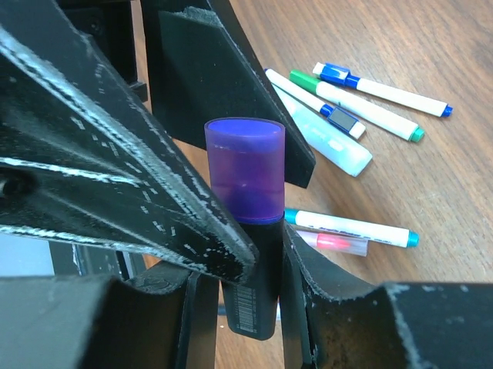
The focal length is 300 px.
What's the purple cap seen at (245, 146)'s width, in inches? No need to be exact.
1 in
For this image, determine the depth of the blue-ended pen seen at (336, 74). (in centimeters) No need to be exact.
25 cm
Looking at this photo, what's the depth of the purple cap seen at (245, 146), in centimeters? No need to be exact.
9 cm
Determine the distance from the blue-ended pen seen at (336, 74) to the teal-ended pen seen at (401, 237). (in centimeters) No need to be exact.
14 cm
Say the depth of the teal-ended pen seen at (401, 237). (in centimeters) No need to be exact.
22 cm
